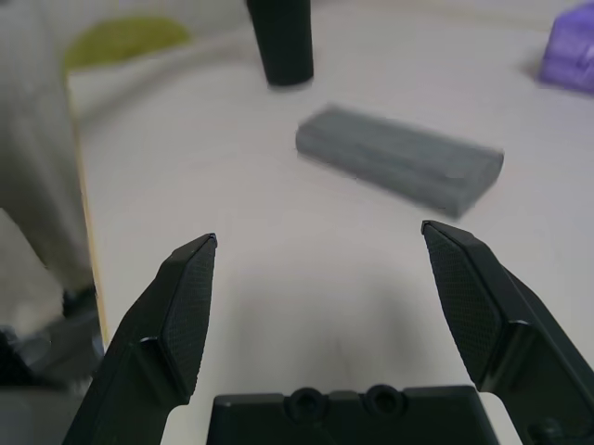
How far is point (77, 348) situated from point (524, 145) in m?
1.281

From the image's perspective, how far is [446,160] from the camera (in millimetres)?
257

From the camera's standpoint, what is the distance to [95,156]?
0.400 metres

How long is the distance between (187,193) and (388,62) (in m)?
0.319

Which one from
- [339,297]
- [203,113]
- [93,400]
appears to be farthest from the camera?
[203,113]

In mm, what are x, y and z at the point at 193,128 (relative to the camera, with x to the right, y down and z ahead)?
(-114, -108, 415)

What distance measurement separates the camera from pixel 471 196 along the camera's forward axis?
0.243m

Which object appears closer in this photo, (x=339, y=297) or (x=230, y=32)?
(x=339, y=297)

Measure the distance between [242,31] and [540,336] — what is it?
0.730 m

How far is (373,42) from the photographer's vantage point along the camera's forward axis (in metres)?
0.534

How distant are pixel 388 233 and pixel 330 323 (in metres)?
0.080

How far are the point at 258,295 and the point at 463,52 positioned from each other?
422 mm

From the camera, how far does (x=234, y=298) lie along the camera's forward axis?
231 mm

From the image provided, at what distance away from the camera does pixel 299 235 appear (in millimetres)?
263

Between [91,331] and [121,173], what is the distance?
1.010 m

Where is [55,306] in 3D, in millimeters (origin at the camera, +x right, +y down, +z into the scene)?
(-782, 275, 1186)

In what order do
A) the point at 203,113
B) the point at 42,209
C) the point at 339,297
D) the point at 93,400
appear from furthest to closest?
the point at 42,209 > the point at 203,113 > the point at 339,297 > the point at 93,400

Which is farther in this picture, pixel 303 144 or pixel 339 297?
pixel 303 144

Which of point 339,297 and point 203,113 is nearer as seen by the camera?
point 339,297

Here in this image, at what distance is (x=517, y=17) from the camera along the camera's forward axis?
52.5cm

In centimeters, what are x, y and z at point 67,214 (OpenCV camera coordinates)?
(-68.7, -2.5, 109.8)

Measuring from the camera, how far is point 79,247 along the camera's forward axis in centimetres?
116.6

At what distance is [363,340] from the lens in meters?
0.198
